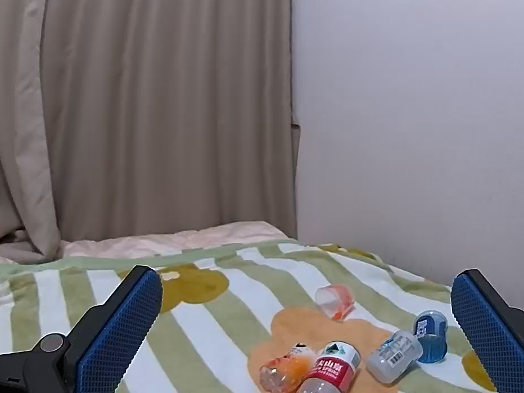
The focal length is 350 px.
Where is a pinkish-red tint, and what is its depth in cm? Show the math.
Position in the image: (335, 302)
Opposite edges: (322, 312), (347, 287)
Span in pixels = √((347 − 322)² + (312 − 287)²) = 35 px
Physical span ≈ 7.2 cm
Depth = focal length × physical span / span in pixels = 350 × 7.2 / 35 = 72.0 cm
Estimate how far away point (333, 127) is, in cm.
115.3
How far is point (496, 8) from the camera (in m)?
0.640
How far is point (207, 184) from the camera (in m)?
1.247
